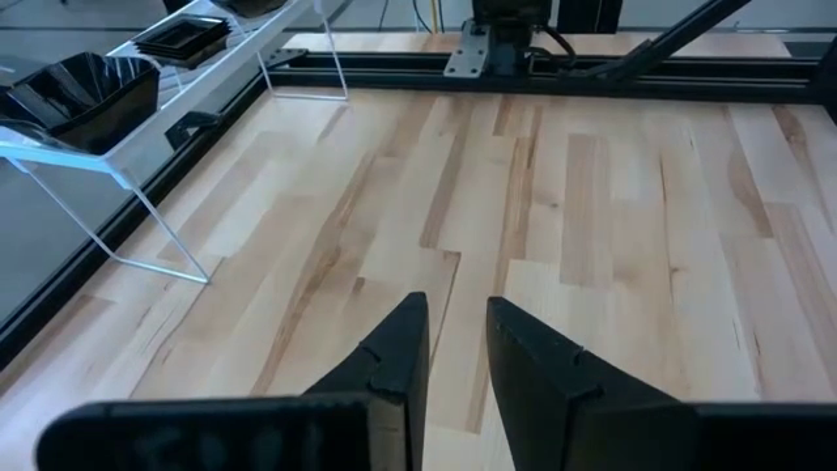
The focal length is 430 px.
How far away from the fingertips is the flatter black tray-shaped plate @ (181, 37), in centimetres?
Estimated at 42.6 cm.
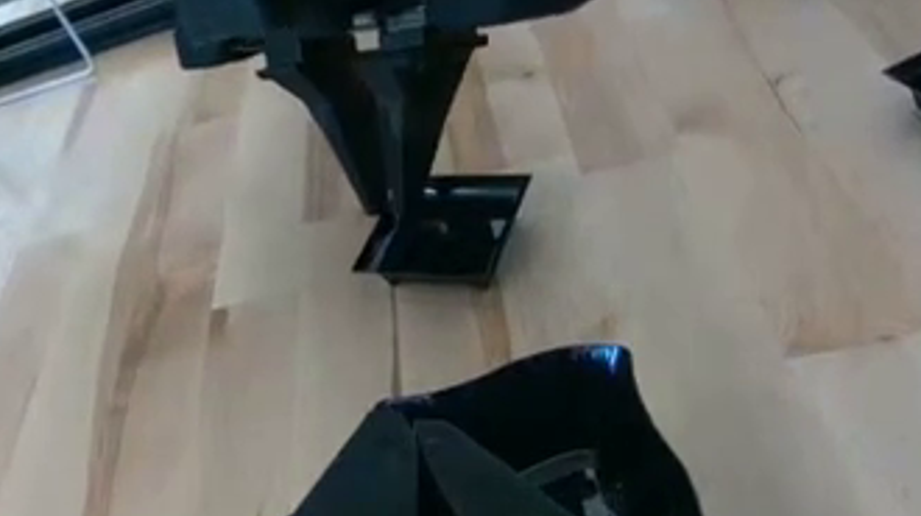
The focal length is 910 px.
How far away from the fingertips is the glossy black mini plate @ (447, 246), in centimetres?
Estimated at 27.8 cm.
